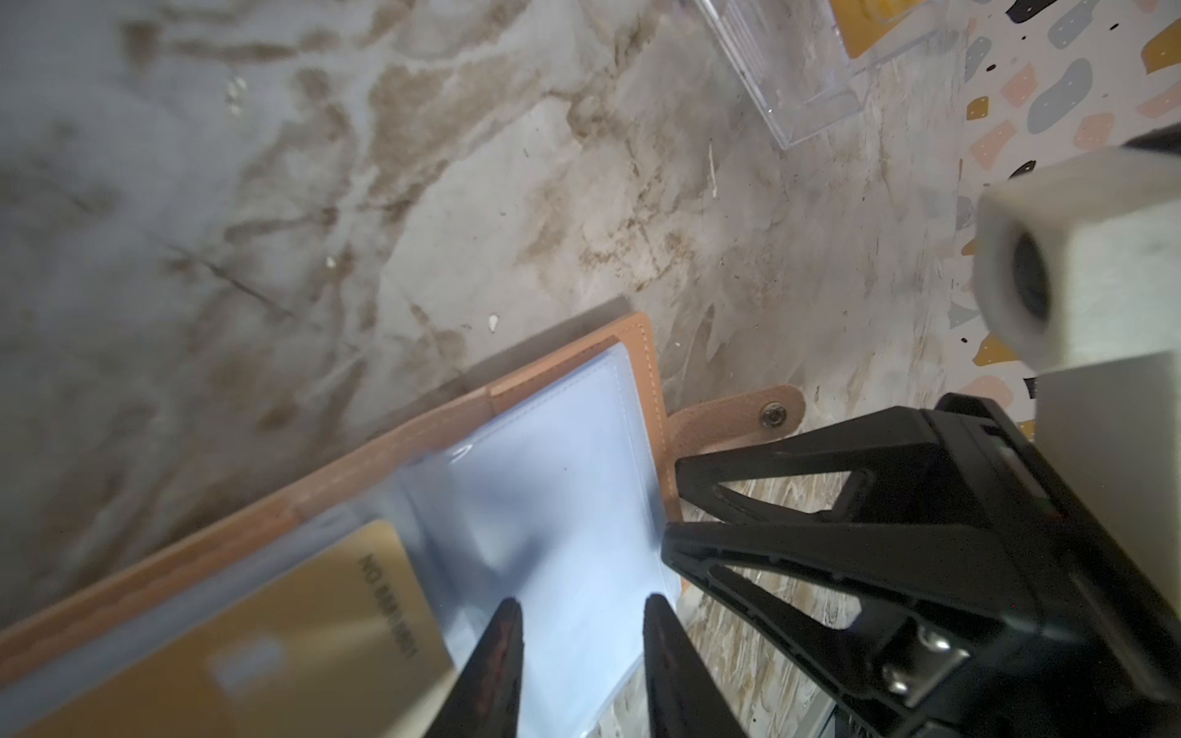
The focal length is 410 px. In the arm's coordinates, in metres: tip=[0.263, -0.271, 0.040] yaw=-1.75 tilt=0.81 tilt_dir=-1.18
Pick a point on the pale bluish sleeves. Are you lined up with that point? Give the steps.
Pale bluish sleeves: pixel (563, 485)
Where the gripper would land if lowered vertically: (538, 587)
Gap right in the image ≈ 0.009 m
Gap up in the image ≈ 0.023 m
Image right, in the arm's axes = (cos(yaw), sin(yaw)) = (cos(-1.75), sin(-1.75)) = (-0.178, -0.984)
Image up, in the arm's axes = (-sin(yaw), cos(yaw)) = (0.984, -0.178)
Move = gap right × image right + gap up × image up = 0.009 × (-0.178, -0.984) + 0.023 × (0.984, -0.178) = (0.021, -0.013) m
Target = tip + move = (0.263, -0.271) + (0.021, -0.013) = (0.284, -0.284) m
Distance to move = √(0.021² + (-0.013)²) = 0.025 m
Lined up (within 0.02 m)? 0.025 ≥ 0.02, so no
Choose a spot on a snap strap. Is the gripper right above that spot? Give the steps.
Snap strap: pixel (767, 414)
Where the gripper would land if lowered vertically: (538, 587)
Gap right in the image ≈ 0.090 m
Gap up in the image ≈ 0.036 m
Image right, in the arm's axes = (cos(yaw), sin(yaw)) = (cos(-1.75), sin(-1.75)) = (-0.178, -0.984)
Image up, in the arm's axes = (-sin(yaw), cos(yaw)) = (0.984, -0.178)
Move = gap right × image right + gap up × image up = 0.090 × (-0.178, -0.984) + 0.036 × (0.984, -0.178) = (0.019, -0.095) m
Target = tip + move = (0.263, -0.271) + (0.019, -0.095) = (0.282, -0.366) m
Distance to move = √(0.019² + (-0.095)²) = 0.097 m
Lined up (within 0.02 m)? 0.097 ≥ 0.02, so no
